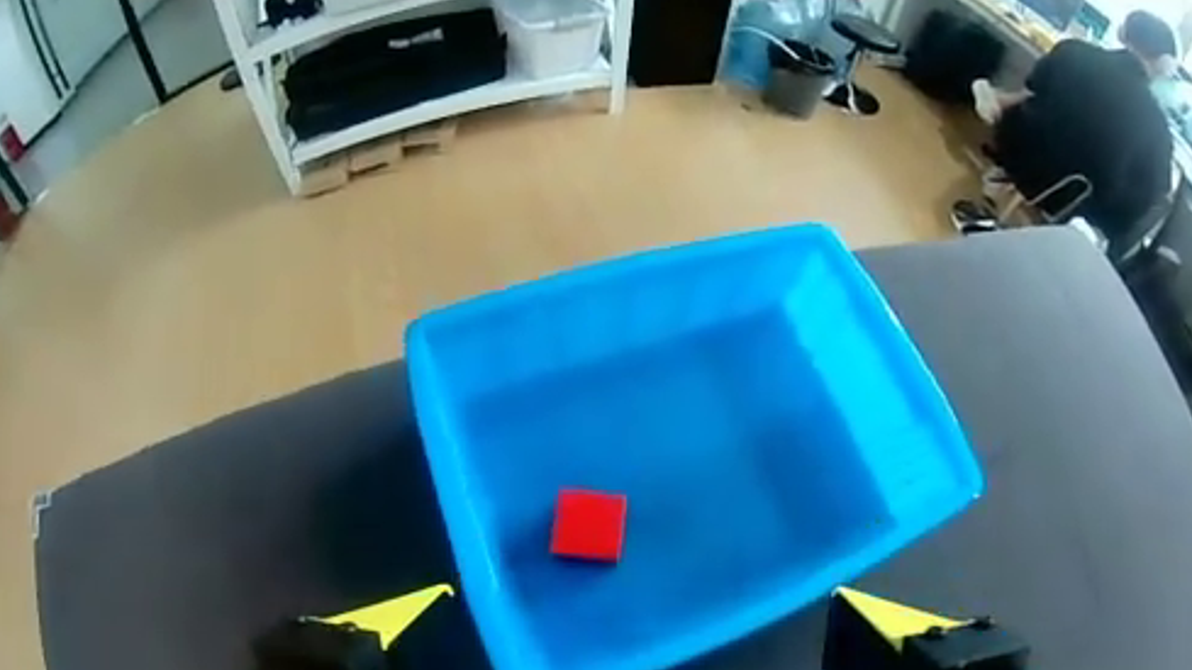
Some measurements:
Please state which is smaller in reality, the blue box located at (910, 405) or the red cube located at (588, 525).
the red cube
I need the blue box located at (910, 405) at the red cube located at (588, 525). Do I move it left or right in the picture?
left
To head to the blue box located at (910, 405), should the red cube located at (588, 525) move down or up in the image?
up
